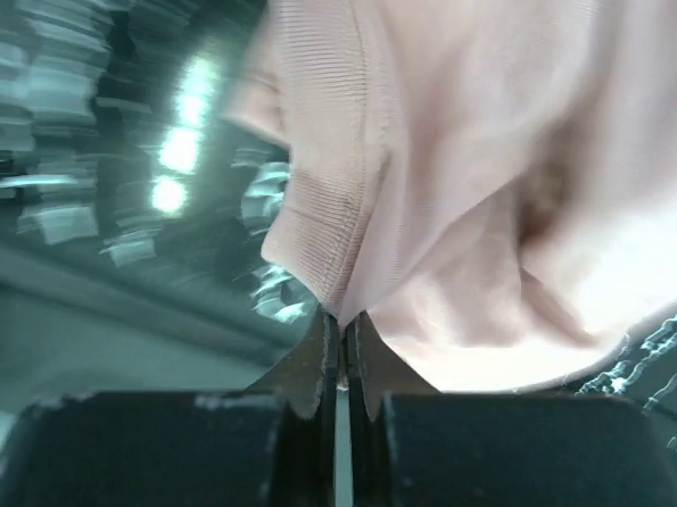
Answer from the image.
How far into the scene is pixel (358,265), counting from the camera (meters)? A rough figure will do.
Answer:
Approx. 0.14 m
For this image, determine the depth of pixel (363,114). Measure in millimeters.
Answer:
Approx. 150 mm
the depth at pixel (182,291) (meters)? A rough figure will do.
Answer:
Approx. 0.27 m
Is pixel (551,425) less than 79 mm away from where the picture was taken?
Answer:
Yep
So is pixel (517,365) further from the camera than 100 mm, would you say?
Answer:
Yep
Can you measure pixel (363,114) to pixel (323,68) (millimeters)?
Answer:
Approx. 20 mm
